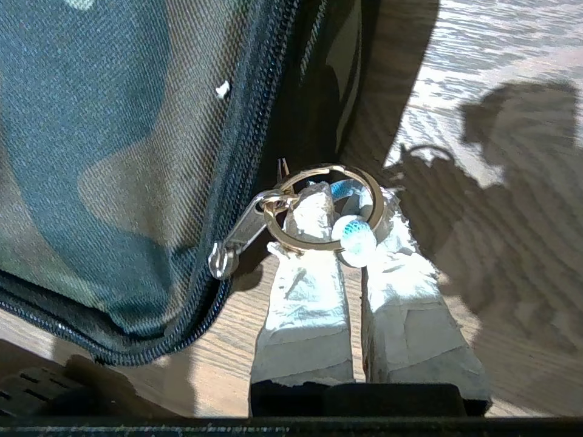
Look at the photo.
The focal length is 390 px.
### So how far is the surface at (x=482, y=100) from the surface at (x=283, y=17)? (Unit: mm) No need to be exact.
180 mm

### Which lies at a shorter distance from the camera: the surface at (x=436, y=227) or the surface at (x=234, y=72)?
the surface at (x=234, y=72)

### Tell me how far into the scene the surface at (x=482, y=100) sits, measured from the camera. (Unit: mm) No need to be exact.
240 mm

